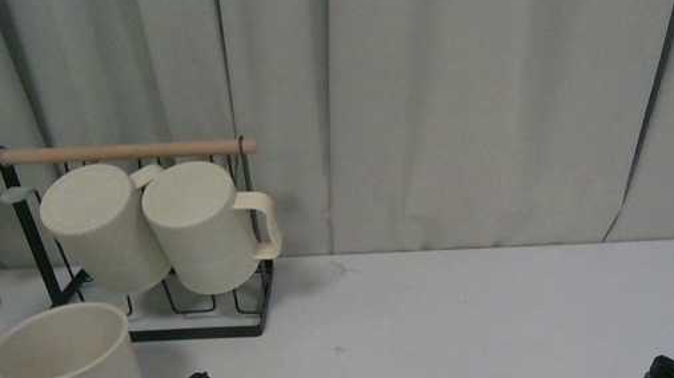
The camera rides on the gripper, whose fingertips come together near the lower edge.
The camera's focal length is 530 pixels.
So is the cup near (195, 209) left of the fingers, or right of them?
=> left
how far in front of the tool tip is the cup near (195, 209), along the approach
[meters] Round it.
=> 0.31
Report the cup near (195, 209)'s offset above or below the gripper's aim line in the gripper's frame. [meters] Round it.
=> 0.11 down
